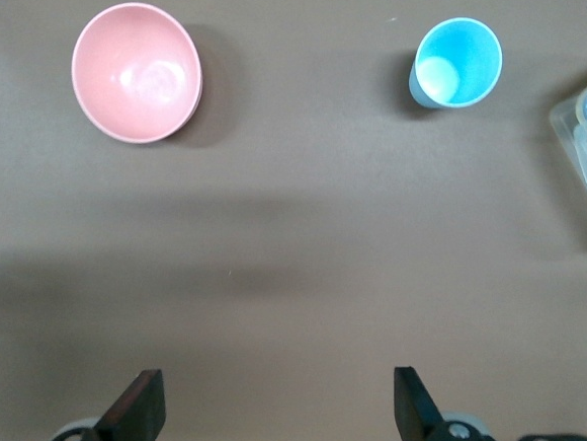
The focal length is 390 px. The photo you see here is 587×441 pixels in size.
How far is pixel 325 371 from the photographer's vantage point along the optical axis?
0.49 m

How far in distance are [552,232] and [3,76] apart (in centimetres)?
66.3

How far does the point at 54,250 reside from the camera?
497 mm

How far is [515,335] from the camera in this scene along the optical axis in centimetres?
45.9

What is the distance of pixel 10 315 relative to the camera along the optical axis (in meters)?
0.52

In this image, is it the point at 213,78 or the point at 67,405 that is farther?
the point at 67,405

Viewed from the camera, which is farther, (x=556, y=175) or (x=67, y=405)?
(x=67, y=405)

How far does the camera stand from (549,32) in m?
0.41

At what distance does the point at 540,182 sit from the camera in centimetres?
43.1

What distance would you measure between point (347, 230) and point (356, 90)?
0.16 m

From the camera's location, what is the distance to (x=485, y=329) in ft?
1.51

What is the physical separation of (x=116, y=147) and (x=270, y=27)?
0.23 metres

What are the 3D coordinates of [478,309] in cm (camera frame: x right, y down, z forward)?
(22.2, 10.7, 45.8)

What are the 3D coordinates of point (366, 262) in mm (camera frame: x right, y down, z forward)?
(87, 49, 462)

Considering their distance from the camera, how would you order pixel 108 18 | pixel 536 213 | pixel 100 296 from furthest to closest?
pixel 100 296 → pixel 536 213 → pixel 108 18

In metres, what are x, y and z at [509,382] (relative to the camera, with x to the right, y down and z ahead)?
(0.268, 0.201, 0.469)

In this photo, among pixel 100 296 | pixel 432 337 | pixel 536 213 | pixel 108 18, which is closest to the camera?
pixel 108 18

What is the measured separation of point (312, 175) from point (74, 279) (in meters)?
0.33

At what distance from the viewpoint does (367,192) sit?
450 mm

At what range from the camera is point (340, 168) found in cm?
44.9

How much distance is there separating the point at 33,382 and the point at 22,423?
65 millimetres

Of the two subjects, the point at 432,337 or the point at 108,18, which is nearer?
the point at 108,18

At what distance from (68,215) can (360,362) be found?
1.328ft
